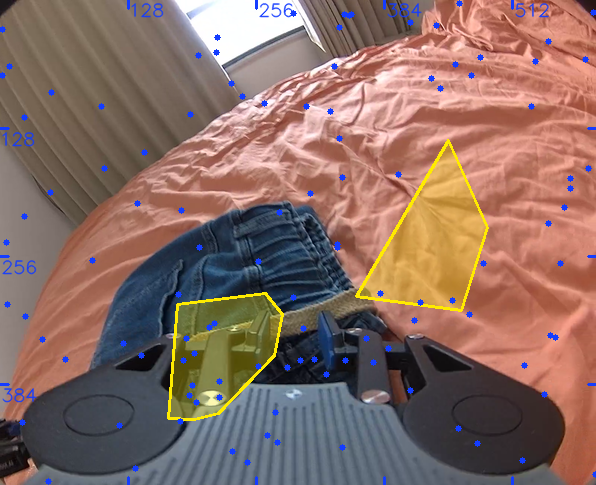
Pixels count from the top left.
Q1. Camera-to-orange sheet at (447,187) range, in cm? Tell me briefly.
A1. 24.6 cm or so.

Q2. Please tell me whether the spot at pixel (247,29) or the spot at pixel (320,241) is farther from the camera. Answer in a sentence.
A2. My answer is the spot at pixel (247,29).

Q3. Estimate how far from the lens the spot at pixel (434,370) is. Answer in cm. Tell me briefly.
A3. Close to 6.3 cm.

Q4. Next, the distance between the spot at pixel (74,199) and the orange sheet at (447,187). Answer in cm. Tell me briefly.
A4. 203.8 cm

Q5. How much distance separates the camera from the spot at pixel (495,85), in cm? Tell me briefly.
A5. Looks like 31.8 cm.

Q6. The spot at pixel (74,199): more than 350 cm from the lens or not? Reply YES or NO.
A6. NO

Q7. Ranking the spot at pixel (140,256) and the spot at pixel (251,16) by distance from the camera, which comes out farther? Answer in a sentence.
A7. I'd go with the spot at pixel (251,16).

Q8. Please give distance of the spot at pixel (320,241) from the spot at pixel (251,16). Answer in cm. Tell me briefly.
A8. Just about 181.2 cm.

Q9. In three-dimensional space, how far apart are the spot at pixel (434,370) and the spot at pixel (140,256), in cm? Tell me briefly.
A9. Somewhere around 49.0 cm.

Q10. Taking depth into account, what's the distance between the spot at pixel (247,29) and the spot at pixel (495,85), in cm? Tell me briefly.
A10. roughly 163.2 cm

